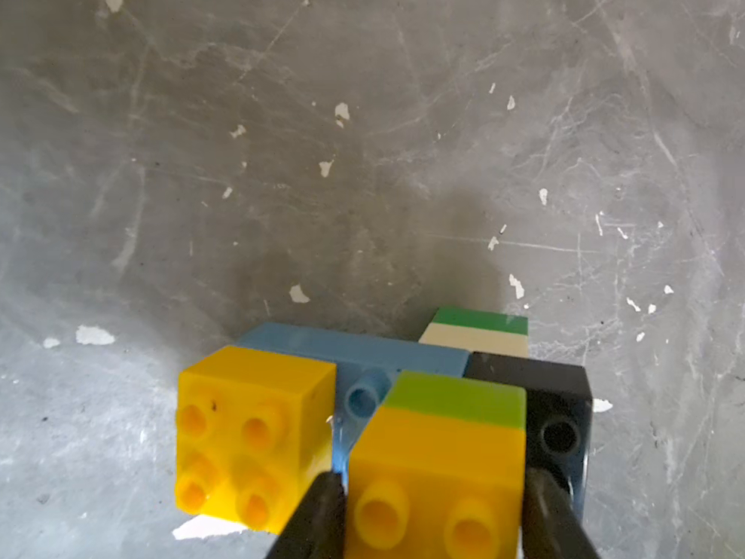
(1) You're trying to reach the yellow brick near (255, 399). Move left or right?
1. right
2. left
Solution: 2
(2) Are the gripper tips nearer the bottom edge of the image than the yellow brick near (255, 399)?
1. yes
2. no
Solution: 1
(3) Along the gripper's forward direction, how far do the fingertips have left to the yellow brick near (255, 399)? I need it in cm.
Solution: 1.7 cm
